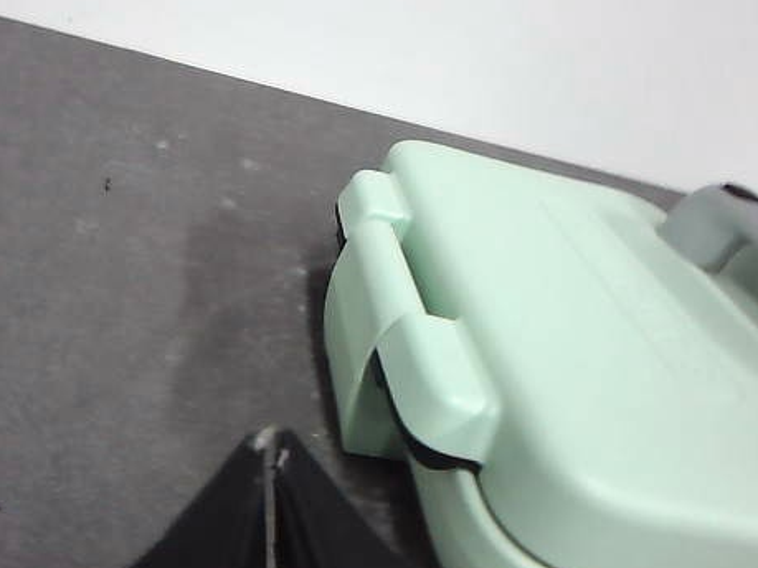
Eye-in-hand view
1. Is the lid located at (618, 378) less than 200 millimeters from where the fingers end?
Yes.
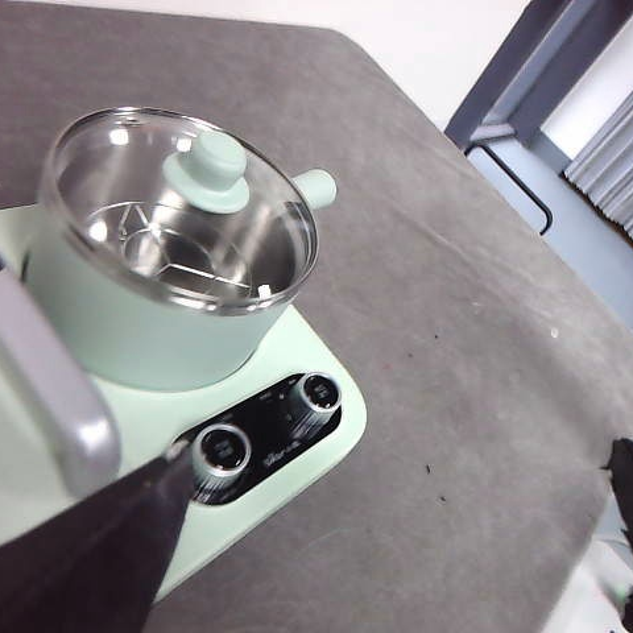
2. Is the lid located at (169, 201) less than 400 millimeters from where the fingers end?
Yes.
